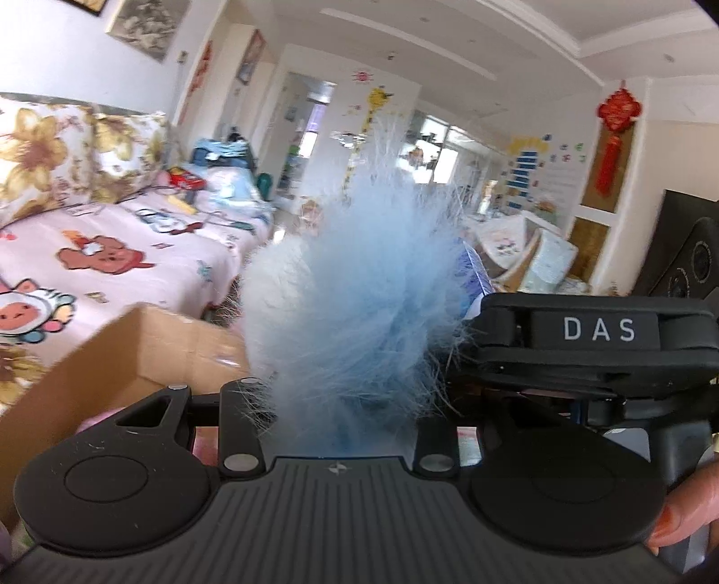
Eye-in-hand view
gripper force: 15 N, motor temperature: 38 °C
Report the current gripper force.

The gripper force is 15 N.

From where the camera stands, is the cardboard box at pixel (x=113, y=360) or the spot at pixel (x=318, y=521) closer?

The spot at pixel (x=318, y=521).

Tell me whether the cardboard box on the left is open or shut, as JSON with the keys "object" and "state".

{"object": "cardboard box", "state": "open"}

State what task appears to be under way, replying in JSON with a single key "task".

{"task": "picking up and moving a fluffy blue and white object near a cardboard box"}

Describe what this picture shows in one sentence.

A black gripper holds a fluffy light blue and white object in a bright living room, with an open cardboard box and a sofa with a cartoon-print cover to the left.

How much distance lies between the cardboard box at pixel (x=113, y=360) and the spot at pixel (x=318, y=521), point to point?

26.6 centimetres.

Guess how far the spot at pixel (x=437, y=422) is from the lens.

7.6 centimetres.

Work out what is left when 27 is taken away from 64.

37 is left

